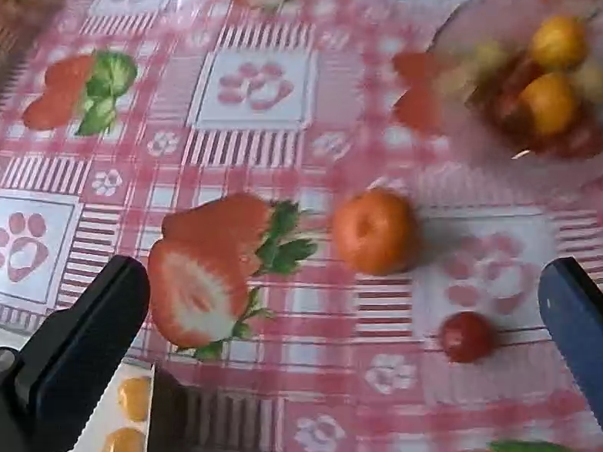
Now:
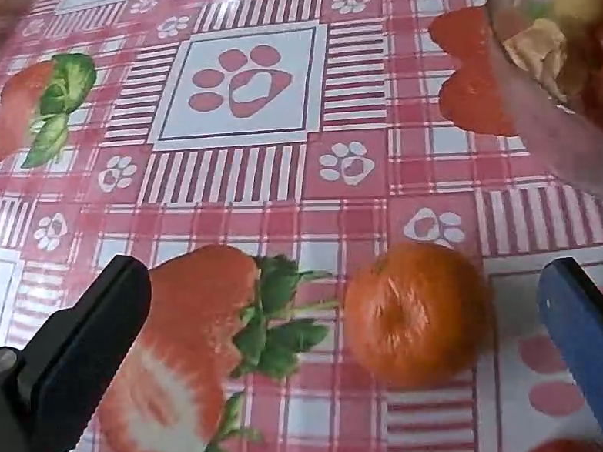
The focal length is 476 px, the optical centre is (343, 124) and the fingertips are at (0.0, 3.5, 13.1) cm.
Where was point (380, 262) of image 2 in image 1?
[353, 207]
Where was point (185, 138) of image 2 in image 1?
[216, 122]
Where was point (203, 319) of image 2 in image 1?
[233, 240]
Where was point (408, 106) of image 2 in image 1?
[374, 112]
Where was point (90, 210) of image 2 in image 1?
[142, 168]
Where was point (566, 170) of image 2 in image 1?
[475, 160]
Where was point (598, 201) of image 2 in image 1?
[496, 180]
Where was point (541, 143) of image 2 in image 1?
[459, 142]
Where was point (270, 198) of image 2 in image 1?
[279, 164]
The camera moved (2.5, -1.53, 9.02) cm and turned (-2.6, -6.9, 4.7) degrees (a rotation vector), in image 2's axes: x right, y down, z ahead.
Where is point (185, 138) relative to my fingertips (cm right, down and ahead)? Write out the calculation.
In image 1: (216, 122)
Lens distortion: small
With the camera's turn undone = (216, 122) rotated by (2.6, 6.9, -4.7) degrees = (275, 109)
Disparity in x = 275 - 185 = 90 px
Pixels from centre = 275 - 343 = -68 px
Depth = (focal length * move right - pixels from centre * move ahead) / disparity = (476 * 2.5 - (-68) * 9.02) / 90 = (1190 - (-613.36)) / 90 = 1803.36 / 90 = 20.0 cm
Right of the camera ~ -6.9 cm
Down from the camera ~ 0.6 cm
Offset = (right, down, depth) - fingertips = (-6.9, 0.6, 20.0) - (0.0, 3.5, 13.1) = (-6.9, -2.9, 6.9) cm
Between the fingers? no
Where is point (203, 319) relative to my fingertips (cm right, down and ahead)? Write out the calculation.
In image 1: (233, 240)
Lens distortion: too large to triangulate
Estimated depth ~ 14.5 cm
Right of the camera ~ -4.7 cm
Down from the camera ~ 6.5 cm
Offset = (right, down, depth) - fingertips = (-4.7, 6.5, 14.5) - (0.0, 3.5, 13.1) = (-4.7, 3.0, 1.4) cm
Between the fingers? no
